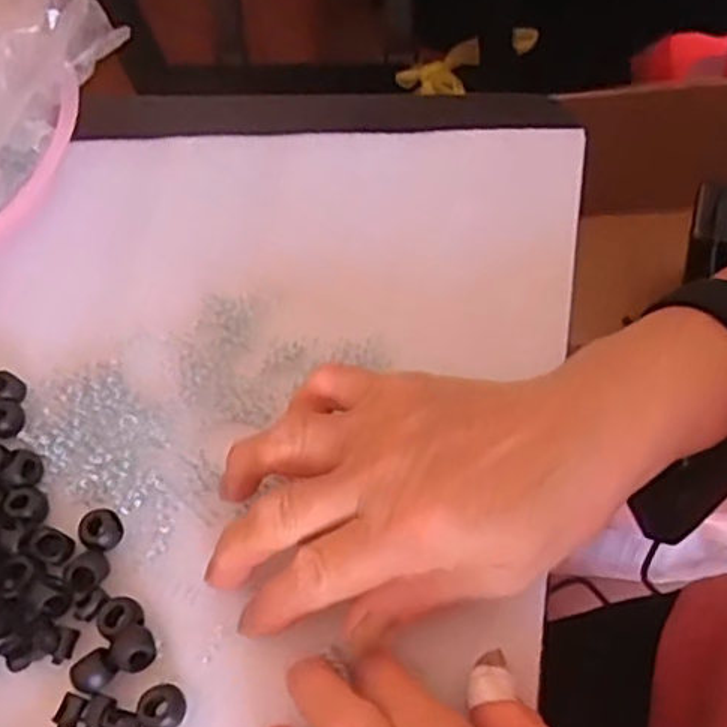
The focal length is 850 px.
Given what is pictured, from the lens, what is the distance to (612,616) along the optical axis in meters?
0.548

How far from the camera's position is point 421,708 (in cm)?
27.7

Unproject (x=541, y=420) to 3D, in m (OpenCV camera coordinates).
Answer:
(0.064, 0.020, 0.301)

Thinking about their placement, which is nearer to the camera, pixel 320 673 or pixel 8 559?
pixel 320 673

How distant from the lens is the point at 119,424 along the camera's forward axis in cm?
38.3

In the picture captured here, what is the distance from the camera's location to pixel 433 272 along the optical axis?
1.299 ft

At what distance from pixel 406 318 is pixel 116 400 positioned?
13.7cm

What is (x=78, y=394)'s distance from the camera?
39.5 cm

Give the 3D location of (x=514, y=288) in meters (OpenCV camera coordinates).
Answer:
(0.069, -0.034, 0.386)

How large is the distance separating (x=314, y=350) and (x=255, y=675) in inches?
5.61

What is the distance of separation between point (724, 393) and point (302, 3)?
2.228 ft

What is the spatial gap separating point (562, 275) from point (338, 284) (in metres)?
0.104

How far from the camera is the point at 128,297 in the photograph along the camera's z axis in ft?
1.403

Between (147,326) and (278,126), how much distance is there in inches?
4.95

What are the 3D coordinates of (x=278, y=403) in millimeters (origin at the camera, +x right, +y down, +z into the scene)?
(-38, 18, 378)

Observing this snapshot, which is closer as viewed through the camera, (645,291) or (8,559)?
(8,559)

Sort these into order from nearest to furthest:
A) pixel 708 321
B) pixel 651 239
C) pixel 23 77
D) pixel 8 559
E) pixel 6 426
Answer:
pixel 708 321 → pixel 8 559 → pixel 6 426 → pixel 23 77 → pixel 651 239

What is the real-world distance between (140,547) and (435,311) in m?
0.165

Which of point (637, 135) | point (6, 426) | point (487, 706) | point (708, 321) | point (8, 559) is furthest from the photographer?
point (637, 135)

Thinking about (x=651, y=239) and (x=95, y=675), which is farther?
(x=651, y=239)

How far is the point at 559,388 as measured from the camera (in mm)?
312

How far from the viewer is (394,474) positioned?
288mm

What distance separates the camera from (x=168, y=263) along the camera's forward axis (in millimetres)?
429
